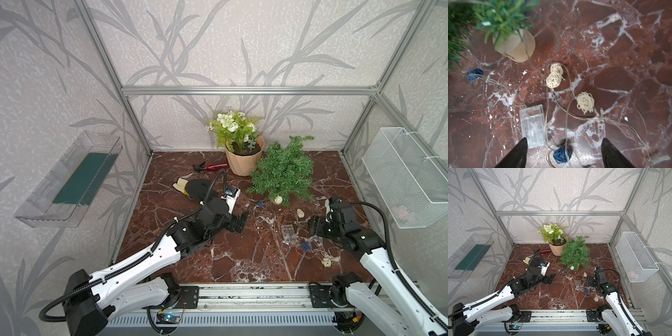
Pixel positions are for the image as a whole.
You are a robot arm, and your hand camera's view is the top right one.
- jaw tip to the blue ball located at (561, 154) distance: 10.9 cm
